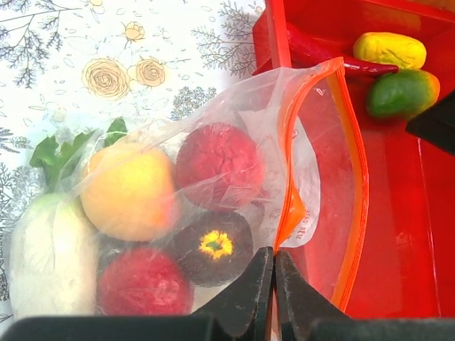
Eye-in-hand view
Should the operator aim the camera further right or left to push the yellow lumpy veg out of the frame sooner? left
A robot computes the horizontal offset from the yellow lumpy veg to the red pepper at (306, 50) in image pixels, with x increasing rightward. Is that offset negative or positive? negative
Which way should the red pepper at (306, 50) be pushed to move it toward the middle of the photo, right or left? left
